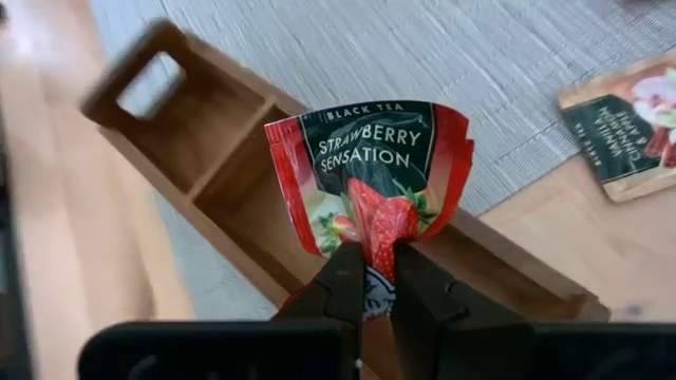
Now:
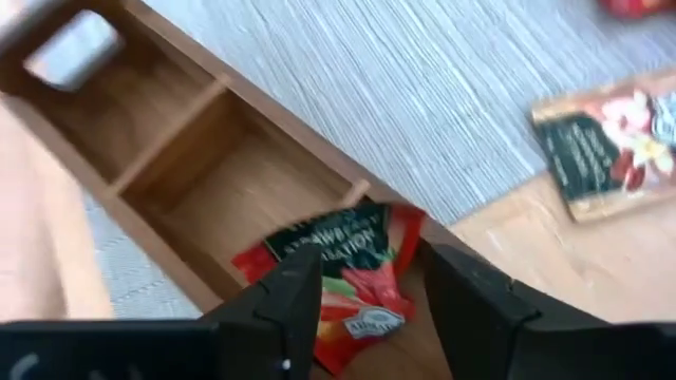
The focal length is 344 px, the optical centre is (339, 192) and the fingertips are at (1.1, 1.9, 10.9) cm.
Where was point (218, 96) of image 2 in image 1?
[267, 114]
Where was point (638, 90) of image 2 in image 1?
[670, 67]
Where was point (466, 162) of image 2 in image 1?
[497, 154]
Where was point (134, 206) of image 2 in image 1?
[206, 212]
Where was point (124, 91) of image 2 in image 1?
[188, 115]
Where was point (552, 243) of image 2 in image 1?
[589, 224]
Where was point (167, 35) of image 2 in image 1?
[223, 66]
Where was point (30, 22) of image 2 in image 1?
[120, 67]
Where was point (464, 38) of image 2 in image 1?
[487, 38]
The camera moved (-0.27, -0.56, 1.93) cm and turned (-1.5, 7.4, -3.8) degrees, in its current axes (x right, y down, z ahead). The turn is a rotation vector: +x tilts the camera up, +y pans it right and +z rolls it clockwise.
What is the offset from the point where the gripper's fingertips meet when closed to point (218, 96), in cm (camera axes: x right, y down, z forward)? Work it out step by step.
Match in image 1: (267, 114)
Lens distortion: small
Without the rotation = (267, 114) rotated by (1.5, -7.4, 3.8) degrees = (224, 95)
Parallax in x = 224 − 218 = 6 px, too small to triangulate
Estimated depth ≈ 15.2 cm
Right of the camera = (x − centre x) × depth / focal length = (218 − 339) × 15.2 / 344 = -5.3 cm
Down from the camera = (y − centre y) × depth / focal length = (96 − 192) × 15.2 / 344 = -4.2 cm
Offset = (right, down, depth) − fingertips = (-5.3, -4.2, 15.2) − (1.1, 1.9, 10.9) = (-6.4, -6.1, 4.3) cm
Between the fingers? no
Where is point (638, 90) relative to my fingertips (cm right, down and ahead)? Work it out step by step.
Match in image 1: (670, 67)
Lens distortion: small
Without the rotation = (670, 67) rotated by (1.5, -7.4, 3.8) degrees = (603, 89)
Parallax in x = 603 − 638 = -35 px
Pixels from centre = 603 − 339 = 264 px
Depth = (focal length × move right − pixels from centre × move ahead) / parallax = (344 × (-0.27) − 264 × 1.93) / (-35) = (-92.88 − 509.52) / (-35) = -602.4 / (-35) = 17.2 cm
Right of the camera ≈ 15.2 cm
Down from the camera ≈ -5.2 cm
Offset = (right, down, depth) − fingertips = (15.2, -5.2, 17.2) − (1.1, 1.9, 10.9) = (14.1, -7.1, 6.3) cm
Between the fingers? no
